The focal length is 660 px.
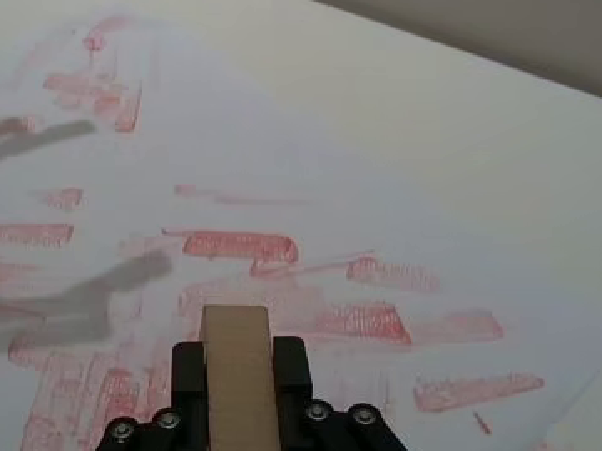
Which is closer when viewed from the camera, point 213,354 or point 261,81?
point 213,354

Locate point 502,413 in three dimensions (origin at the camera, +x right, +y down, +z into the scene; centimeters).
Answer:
(6.1, 5.8, 21.3)

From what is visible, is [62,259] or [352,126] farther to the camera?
[352,126]

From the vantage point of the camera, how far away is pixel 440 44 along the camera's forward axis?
13.74 inches

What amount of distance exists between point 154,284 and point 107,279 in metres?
0.017

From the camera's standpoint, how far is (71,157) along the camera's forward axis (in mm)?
266

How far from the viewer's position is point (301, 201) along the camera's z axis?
10.39 inches

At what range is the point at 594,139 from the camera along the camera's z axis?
308 millimetres

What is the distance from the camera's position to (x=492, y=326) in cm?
23.5

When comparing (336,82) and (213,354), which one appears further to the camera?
(336,82)

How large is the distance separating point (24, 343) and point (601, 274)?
8.17 inches

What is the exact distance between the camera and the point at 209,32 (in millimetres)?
337

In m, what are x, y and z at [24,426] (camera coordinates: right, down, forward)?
(-0.081, 0.059, 0.188)

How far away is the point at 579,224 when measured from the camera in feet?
0.899

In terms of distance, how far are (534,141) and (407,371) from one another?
0.139 meters

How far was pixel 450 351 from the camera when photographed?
22.6 centimetres

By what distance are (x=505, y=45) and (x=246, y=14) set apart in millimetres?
137

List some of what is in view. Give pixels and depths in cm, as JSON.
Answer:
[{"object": "stamp", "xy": [238, 396], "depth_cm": 15.6}]
